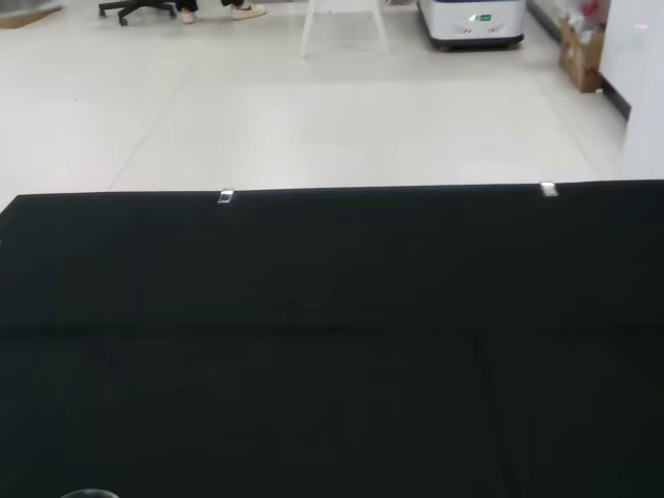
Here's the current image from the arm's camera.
**Question:** Can you tell how far the pale floor at column 332, row 115 is from the camera in centimeters? Just the number.
**Answer:** 286

